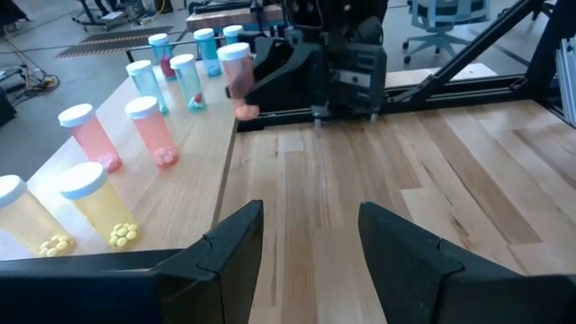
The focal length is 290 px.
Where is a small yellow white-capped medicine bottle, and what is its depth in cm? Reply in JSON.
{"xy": [86, 188], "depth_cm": 16.9}
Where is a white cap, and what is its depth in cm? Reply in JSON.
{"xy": [78, 113], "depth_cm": 24.1}
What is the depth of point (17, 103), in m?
2.908
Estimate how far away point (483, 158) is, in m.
0.443
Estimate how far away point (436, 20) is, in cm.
249.9
